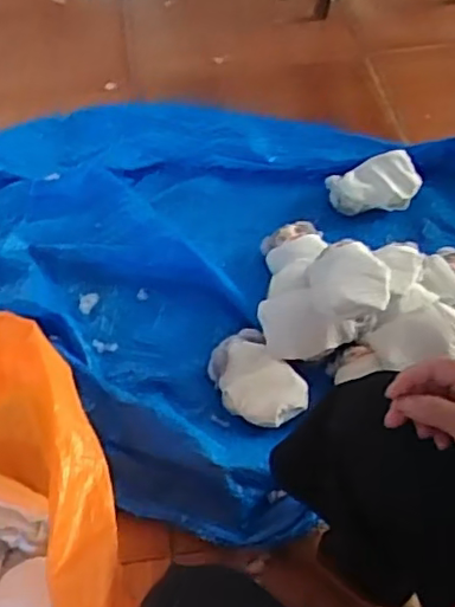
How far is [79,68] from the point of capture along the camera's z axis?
1903 mm

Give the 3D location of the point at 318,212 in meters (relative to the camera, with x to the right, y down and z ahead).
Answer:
(0.176, -0.177, 1.374)

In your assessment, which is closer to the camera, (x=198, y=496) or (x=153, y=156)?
(x=198, y=496)

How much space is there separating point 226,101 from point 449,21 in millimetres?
594

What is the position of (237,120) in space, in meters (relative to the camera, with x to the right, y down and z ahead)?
(0.022, -0.405, 1.568)

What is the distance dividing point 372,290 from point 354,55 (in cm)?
101.0

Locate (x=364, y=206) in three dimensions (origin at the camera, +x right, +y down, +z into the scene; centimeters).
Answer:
(26.4, -18.7, 136.5)

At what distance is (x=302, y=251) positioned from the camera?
1274 millimetres

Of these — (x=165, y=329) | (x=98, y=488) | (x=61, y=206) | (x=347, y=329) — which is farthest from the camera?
(x=61, y=206)

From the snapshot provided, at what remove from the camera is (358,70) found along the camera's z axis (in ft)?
6.195

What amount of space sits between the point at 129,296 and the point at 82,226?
209mm

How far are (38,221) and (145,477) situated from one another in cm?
61.5

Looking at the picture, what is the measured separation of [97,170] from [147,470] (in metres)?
0.699

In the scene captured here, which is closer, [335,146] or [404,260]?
[404,260]

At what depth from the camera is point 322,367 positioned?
1.129m

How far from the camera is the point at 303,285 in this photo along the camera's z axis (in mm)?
1181

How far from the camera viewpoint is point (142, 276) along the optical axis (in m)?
1.318

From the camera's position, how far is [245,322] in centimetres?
123.7

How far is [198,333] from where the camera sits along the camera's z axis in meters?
1.239

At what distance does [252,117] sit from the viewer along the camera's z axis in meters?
1.588

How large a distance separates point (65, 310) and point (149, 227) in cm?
24.7

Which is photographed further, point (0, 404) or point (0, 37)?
point (0, 37)

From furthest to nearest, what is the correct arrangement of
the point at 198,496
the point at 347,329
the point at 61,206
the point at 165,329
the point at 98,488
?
the point at 61,206 → the point at 165,329 → the point at 347,329 → the point at 198,496 → the point at 98,488
